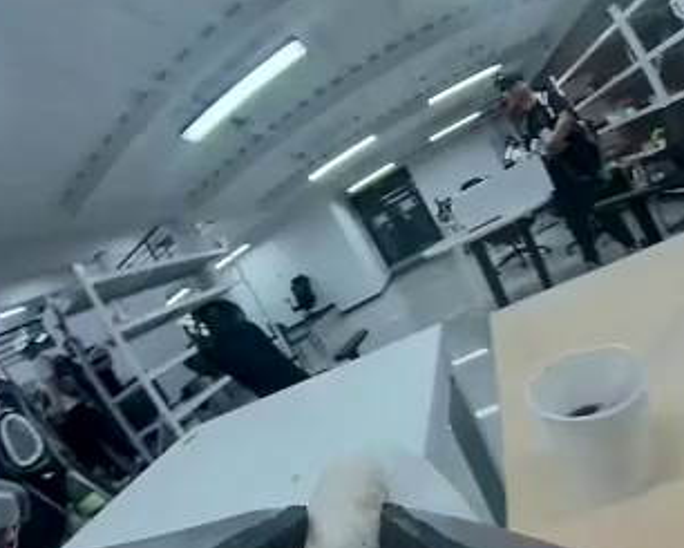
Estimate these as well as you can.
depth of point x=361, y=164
Roughly 582 centimetres from the viewpoint.
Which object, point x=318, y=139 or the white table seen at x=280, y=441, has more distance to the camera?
That's point x=318, y=139.
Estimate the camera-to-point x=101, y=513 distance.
56 centimetres or so.
